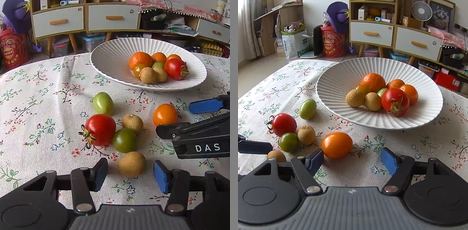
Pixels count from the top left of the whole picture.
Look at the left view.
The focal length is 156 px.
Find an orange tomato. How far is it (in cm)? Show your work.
Position in the image: (165, 114)
Opposite edges: (152, 116), (177, 112)
Apparent size = √((177 − 152)² + (116 − 112)²) = 25 px
Physical size ≈ 3.3 cm
Distance = focal length × physical size ÷ apparent size = 156 × 3.3 ÷ 25 = 20.6 cm
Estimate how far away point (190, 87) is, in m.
0.197
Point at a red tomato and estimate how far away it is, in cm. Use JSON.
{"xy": [100, 129], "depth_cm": 16.0}
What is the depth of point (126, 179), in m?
0.154
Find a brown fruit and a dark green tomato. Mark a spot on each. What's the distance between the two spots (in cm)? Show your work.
Brown fruit: at (132, 123), depth ≈ 17.9 cm
Dark green tomato: at (124, 139), depth ≈ 16.3 cm
Difference in the image plane ≈ 2.0 cm
Depth difference = 17.9 − 16.3 = 1.6 cm
Straight-line distance = √(difference in the image plane² + depth difference²) = √(2.0² + 1.6²) = 2.6 cm
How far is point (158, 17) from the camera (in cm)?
92.1
